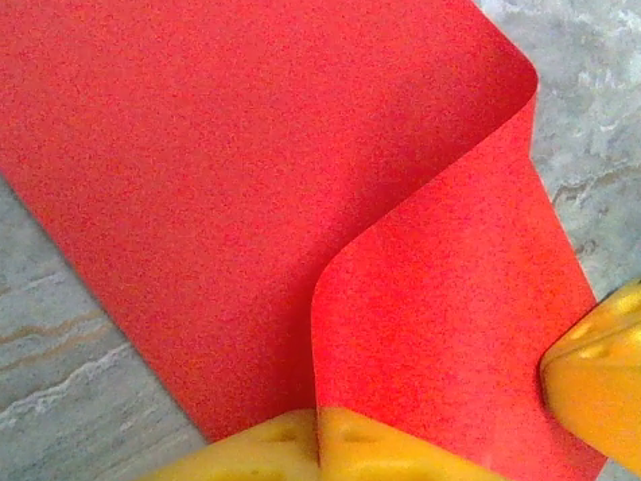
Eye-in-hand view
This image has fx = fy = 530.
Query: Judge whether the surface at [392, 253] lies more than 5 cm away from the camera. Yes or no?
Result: yes
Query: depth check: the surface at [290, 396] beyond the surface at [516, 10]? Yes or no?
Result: no
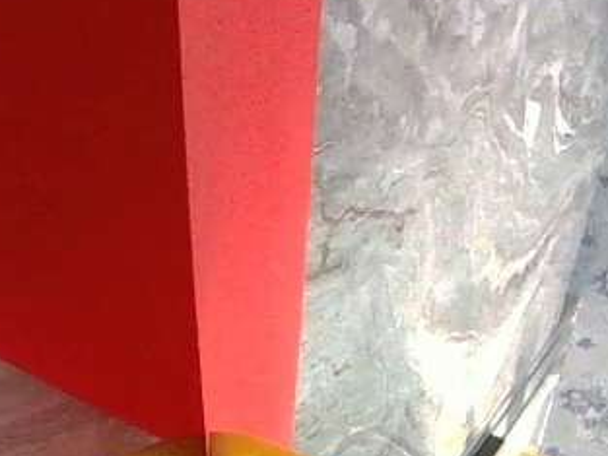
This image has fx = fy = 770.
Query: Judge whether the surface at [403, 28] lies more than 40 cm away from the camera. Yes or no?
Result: no
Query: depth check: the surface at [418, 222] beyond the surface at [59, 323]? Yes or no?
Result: yes
